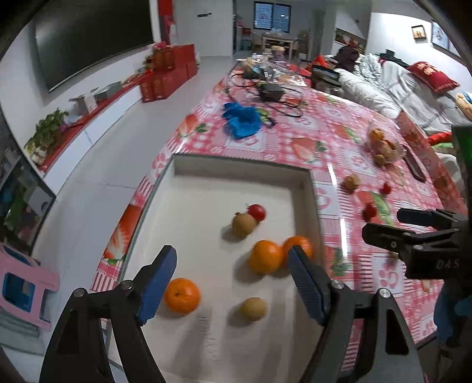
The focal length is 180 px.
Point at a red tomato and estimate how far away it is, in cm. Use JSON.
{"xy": [257, 212], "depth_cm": 21.5}
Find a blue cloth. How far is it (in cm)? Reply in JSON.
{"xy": [242, 122], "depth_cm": 36.2}
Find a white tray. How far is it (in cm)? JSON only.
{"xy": [206, 168], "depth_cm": 26.9}
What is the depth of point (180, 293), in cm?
14.6
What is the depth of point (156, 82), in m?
1.613
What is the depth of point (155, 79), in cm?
158.2
